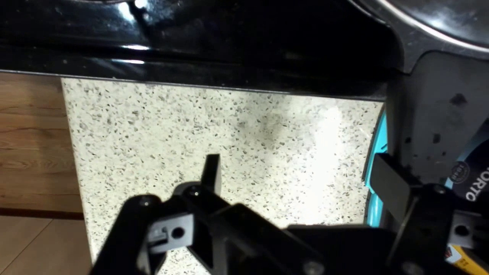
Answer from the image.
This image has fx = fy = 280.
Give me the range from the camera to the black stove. approx. 198 mm
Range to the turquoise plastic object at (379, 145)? approx. 272 mm
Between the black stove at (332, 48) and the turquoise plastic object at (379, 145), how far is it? approx. 123 mm
